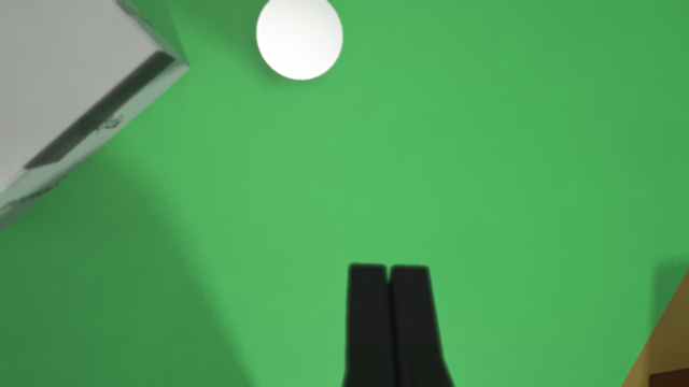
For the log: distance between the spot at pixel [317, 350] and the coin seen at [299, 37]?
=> Roughly 96 mm.
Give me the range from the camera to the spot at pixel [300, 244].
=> Roughly 142 mm.
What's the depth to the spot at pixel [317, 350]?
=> Roughly 149 mm.
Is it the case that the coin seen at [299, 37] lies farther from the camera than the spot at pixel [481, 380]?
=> No.
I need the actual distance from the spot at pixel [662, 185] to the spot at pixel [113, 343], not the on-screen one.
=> Roughly 187 mm.
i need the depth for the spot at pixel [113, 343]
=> Roughly 137 mm.
